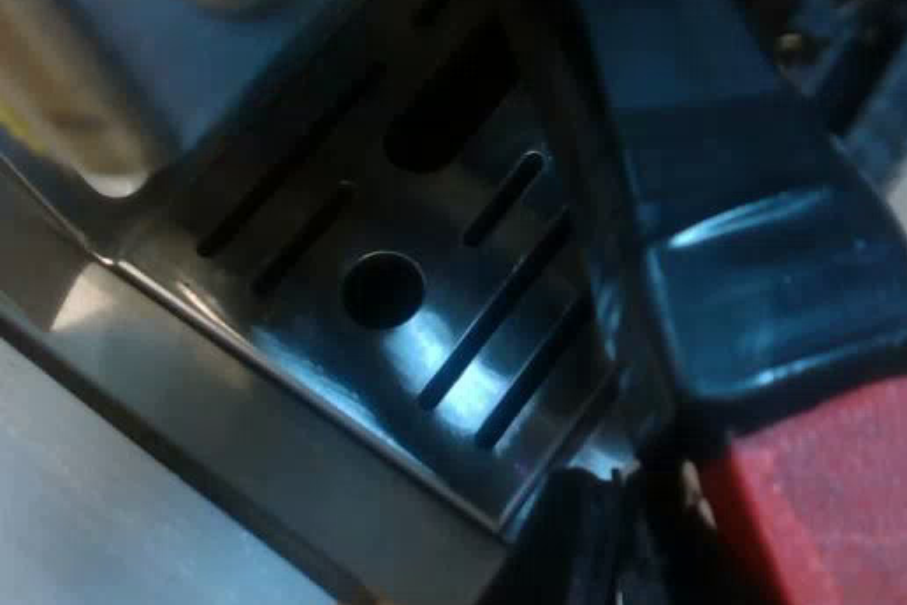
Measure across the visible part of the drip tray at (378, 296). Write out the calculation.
Real span ≈ 10.9 cm
Edge pixels: (278, 96), (602, 388)
Span in pixels = √((602 − 278)² + (388 − 96)²) = 436 px
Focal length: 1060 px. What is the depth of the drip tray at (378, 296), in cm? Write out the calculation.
Distance = focal length × real span ÷ span in pixels = 1060 × 10.9 ÷ 436 = 26.5 cm
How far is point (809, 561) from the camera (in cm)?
8.4
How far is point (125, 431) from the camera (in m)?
0.241
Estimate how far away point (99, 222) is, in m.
0.242
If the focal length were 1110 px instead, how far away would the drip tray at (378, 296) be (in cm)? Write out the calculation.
Distance = focal length × real span ÷ span in pixels = 1110 × 10.9 ÷ 436 = 27.8 cm
